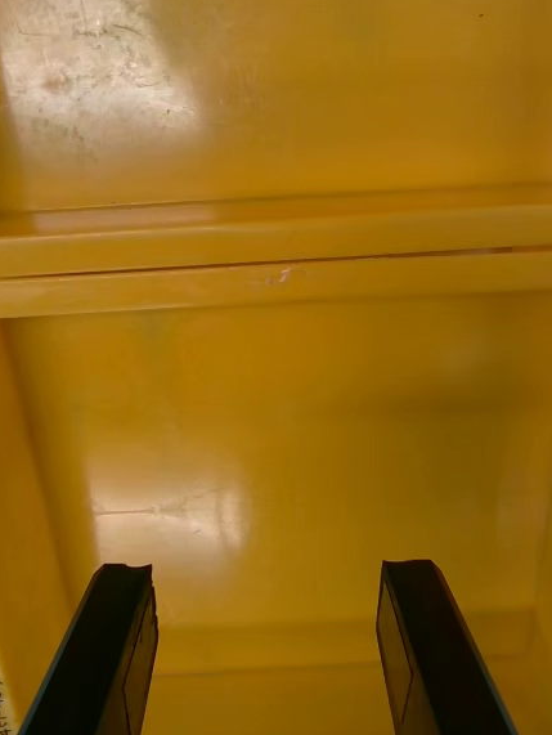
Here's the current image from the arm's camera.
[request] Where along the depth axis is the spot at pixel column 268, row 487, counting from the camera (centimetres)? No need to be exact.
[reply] Approximately 30 centimetres.
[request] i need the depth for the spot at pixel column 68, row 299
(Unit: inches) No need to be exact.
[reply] 8 inches or so.
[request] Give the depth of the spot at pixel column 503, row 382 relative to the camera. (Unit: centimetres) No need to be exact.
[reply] About 28 centimetres from the camera.
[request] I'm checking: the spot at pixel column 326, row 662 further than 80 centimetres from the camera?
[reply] no
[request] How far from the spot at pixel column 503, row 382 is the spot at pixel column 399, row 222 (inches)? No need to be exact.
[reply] 5 inches or so.
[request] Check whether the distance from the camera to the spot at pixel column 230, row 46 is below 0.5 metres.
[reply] yes
